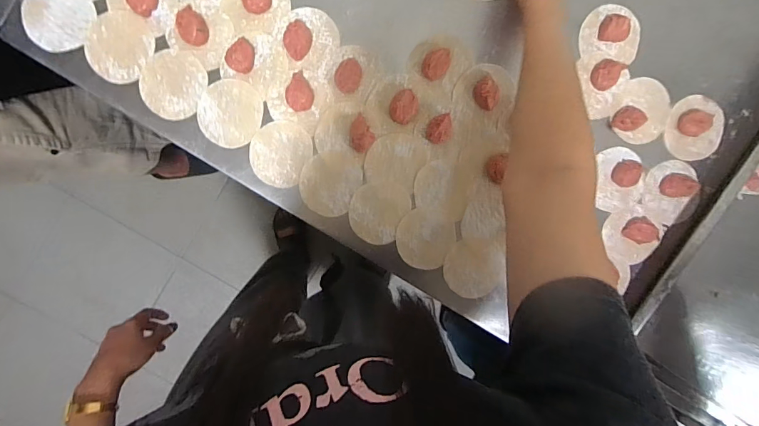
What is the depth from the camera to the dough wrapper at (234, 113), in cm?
51.6
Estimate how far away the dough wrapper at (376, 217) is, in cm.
53.9
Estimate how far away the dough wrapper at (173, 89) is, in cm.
50.9
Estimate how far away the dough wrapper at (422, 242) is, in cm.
54.8
